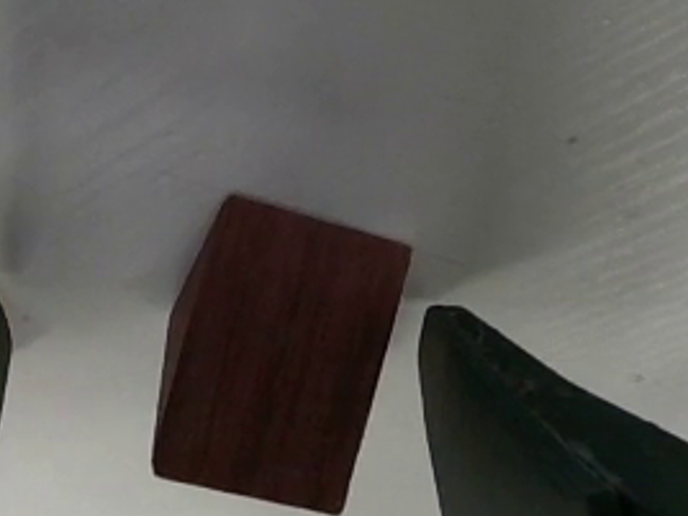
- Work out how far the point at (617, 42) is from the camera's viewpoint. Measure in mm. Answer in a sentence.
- The z-distance from the camera to the point at (617, 42) is 127 mm.
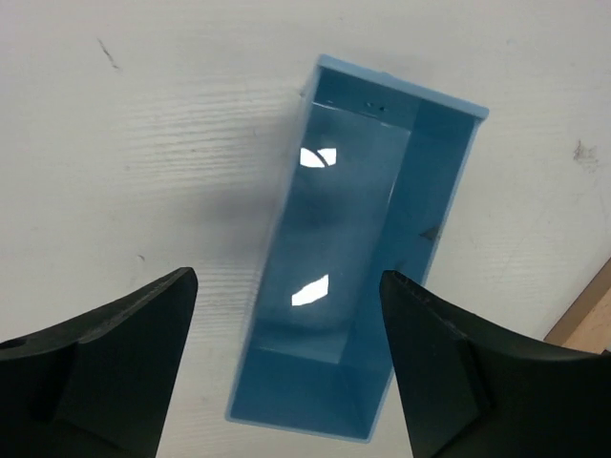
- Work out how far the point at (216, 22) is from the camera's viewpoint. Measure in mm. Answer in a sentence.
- The z-distance from the camera to the point at (216, 22) is 201 mm.
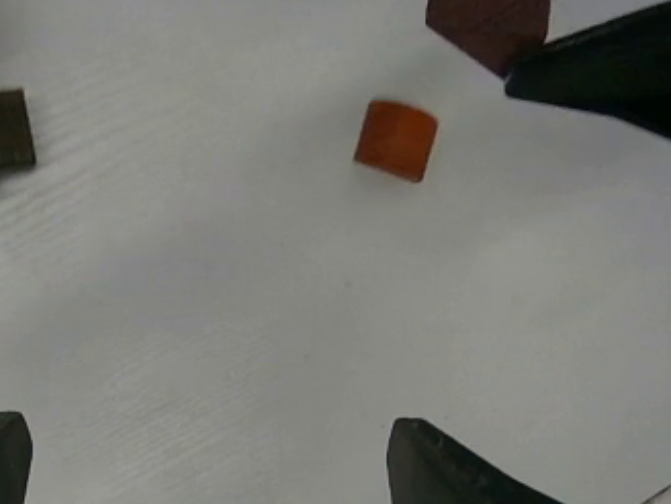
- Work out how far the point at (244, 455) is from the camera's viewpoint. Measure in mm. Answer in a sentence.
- The z-distance from the camera to the point at (244, 455) is 375 mm.
